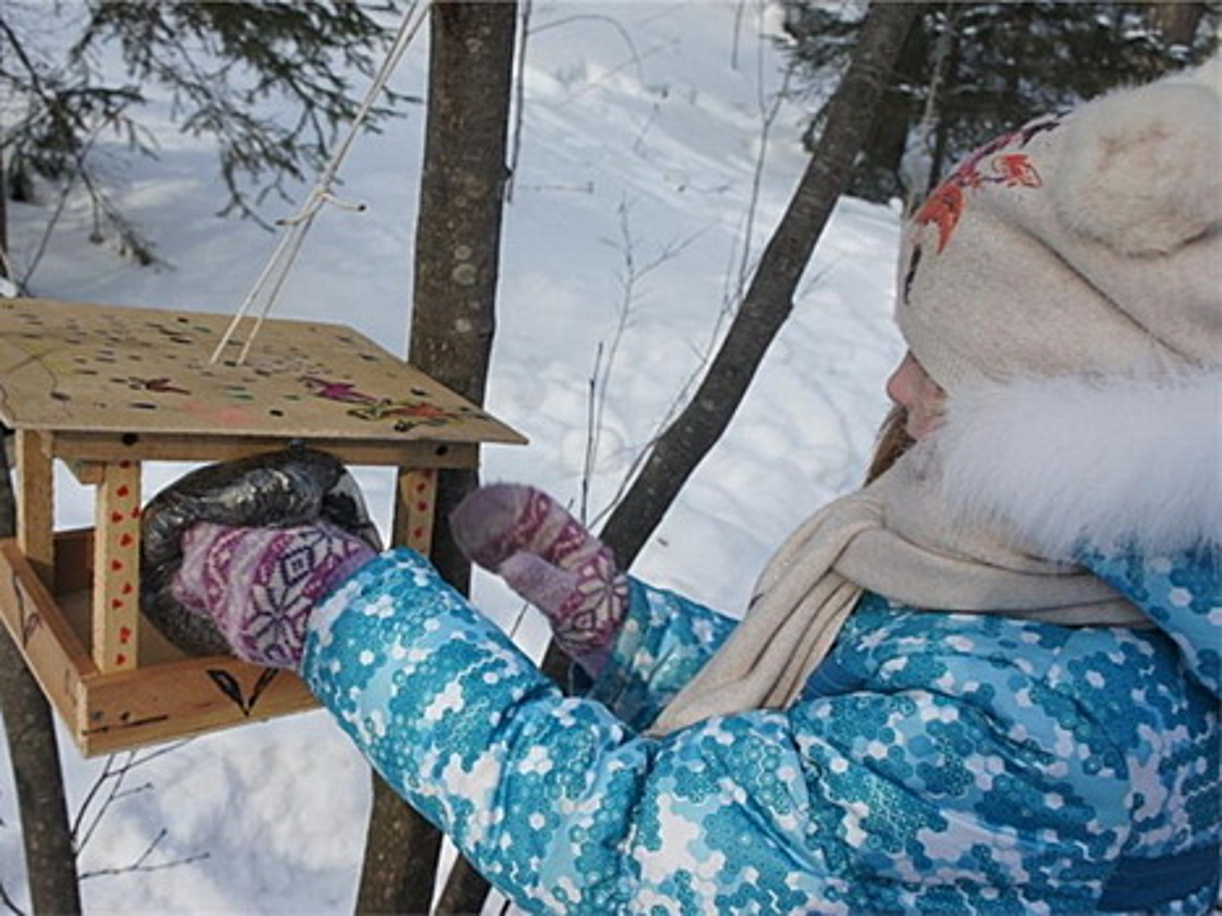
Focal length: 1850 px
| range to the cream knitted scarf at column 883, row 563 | 1.088 m |
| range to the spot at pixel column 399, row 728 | 1.073 m |
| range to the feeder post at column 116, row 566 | 1.152 m |
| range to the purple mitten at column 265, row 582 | 1.093 m |
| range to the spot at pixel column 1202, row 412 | 0.995 m |
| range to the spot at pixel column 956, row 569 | 1.047 m |
